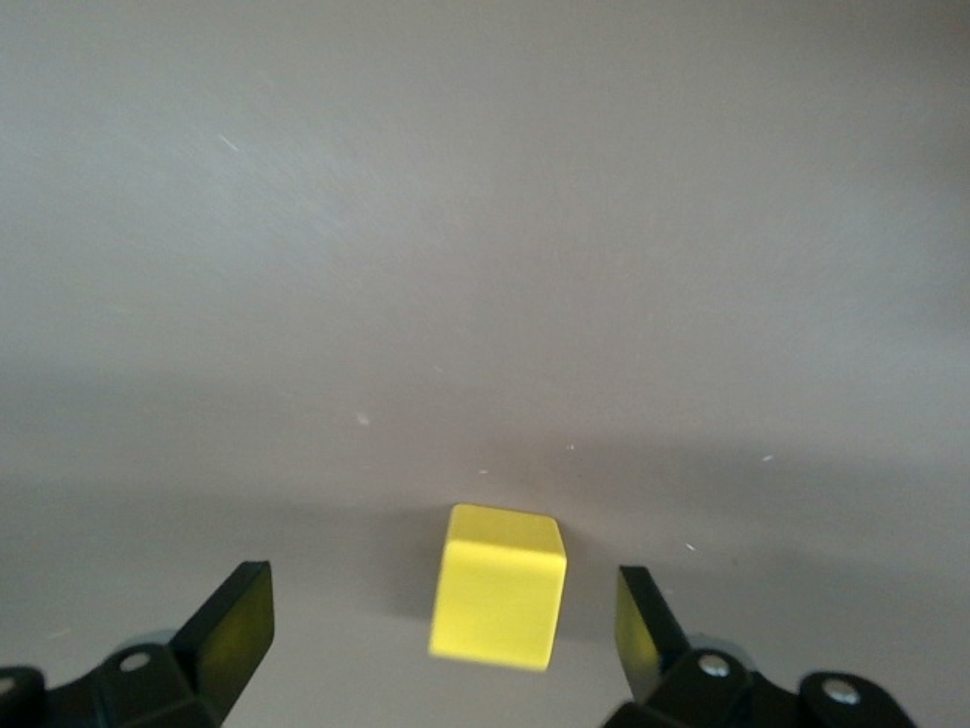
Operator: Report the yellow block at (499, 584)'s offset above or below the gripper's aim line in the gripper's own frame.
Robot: You'd move 3.7 centimetres down.
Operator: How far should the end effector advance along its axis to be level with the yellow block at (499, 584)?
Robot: That'd be 7.0 centimetres.
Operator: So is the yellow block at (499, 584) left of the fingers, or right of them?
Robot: The answer is right.
